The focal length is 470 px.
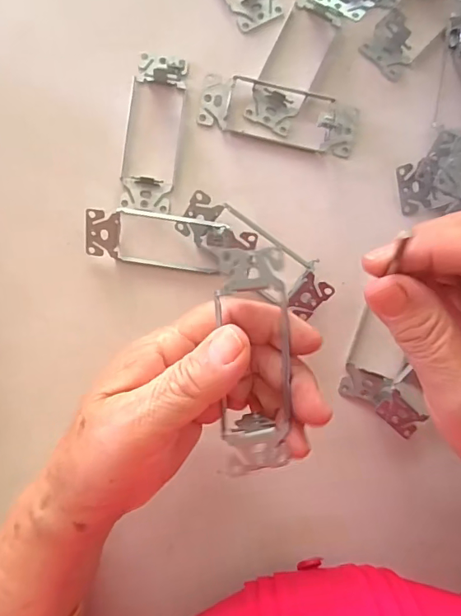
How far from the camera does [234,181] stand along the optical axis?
0.323 meters

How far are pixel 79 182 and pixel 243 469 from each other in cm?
21.1

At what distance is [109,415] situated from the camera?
0.655 feet

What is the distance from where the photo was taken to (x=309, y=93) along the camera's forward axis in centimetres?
32.7

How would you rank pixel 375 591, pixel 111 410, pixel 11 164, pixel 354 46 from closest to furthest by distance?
pixel 111 410, pixel 375 591, pixel 11 164, pixel 354 46

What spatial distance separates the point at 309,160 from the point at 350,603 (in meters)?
0.264

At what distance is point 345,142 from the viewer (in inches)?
13.06

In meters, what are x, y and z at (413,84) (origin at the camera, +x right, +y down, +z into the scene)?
(0.124, -0.153, 0.336)

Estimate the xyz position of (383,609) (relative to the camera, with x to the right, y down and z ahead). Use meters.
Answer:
(0.072, 0.144, 0.232)

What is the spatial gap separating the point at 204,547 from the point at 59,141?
0.291 meters

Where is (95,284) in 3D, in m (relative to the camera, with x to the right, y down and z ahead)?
(-0.090, -0.015, 0.308)

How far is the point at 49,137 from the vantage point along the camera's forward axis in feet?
1.020

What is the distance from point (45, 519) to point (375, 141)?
0.309 metres

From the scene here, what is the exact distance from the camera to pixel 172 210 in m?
0.315

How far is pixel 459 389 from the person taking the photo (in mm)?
205

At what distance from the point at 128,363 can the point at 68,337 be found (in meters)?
0.108

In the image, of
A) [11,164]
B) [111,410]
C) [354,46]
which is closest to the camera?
[111,410]

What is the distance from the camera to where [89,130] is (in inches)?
12.31

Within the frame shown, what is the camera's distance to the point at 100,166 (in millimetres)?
312

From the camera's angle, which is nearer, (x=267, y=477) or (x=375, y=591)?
(x=375, y=591)

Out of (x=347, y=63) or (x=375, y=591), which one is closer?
(x=375, y=591)

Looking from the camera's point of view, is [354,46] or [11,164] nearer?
[11,164]

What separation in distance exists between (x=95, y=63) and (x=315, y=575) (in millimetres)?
344
